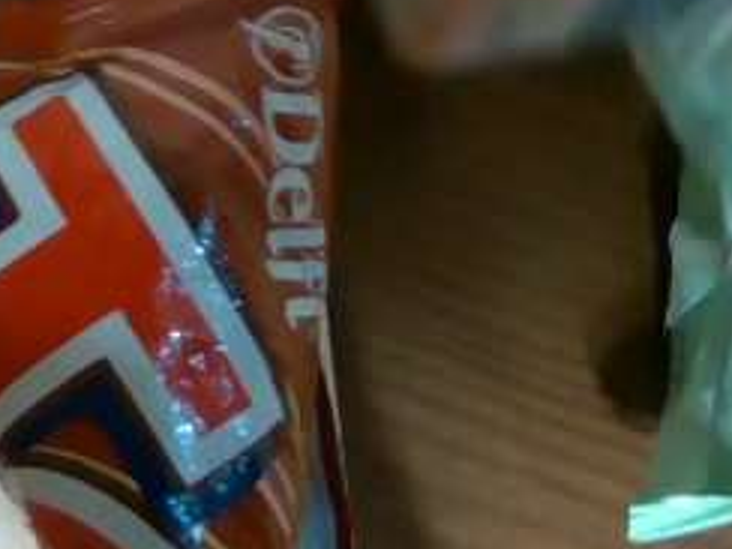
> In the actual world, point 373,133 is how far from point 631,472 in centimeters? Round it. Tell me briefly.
7 centimetres or so.
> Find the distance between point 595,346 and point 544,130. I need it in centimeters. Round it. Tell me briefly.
They're about 3 centimetres apart.
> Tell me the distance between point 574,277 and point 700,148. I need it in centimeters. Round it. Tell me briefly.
About 3 centimetres.
